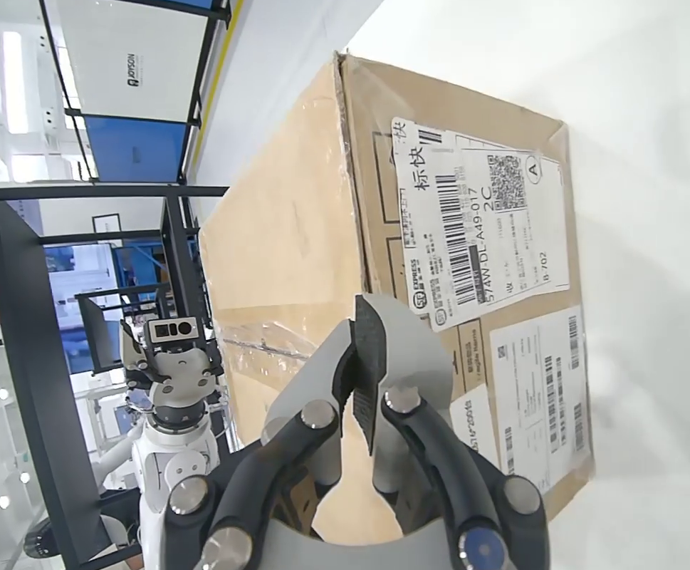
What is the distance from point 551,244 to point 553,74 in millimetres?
106

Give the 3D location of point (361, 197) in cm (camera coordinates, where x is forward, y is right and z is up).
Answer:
(13.4, 0.5, 3.1)

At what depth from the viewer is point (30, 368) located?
72.2 centimetres

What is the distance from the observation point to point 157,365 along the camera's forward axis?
389mm

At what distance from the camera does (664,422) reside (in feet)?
0.565

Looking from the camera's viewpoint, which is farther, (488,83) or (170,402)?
(170,402)

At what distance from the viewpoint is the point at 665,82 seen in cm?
15.4

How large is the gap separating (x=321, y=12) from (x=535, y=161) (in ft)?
5.810

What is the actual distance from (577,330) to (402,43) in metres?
0.281

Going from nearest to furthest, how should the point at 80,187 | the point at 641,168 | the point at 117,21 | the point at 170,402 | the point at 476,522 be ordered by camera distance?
the point at 476,522, the point at 641,168, the point at 170,402, the point at 80,187, the point at 117,21

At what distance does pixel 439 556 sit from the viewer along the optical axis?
58 millimetres

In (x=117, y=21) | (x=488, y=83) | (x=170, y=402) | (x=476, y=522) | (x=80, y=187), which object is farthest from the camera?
(x=117, y=21)

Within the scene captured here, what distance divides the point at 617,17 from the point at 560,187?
0.091m

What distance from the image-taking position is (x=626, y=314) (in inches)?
7.20

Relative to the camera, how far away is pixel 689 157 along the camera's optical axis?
14.9 cm

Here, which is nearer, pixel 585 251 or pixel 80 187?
pixel 585 251

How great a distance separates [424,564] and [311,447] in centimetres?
3.1

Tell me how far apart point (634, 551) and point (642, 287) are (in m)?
0.175

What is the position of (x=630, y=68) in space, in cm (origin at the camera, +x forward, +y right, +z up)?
(16.5, 14.7, 11.3)

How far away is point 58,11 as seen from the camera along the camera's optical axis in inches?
87.90

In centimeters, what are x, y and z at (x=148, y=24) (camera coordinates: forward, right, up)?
(247.4, -138.3, 180.5)

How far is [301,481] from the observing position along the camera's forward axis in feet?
0.248

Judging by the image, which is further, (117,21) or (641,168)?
(117,21)
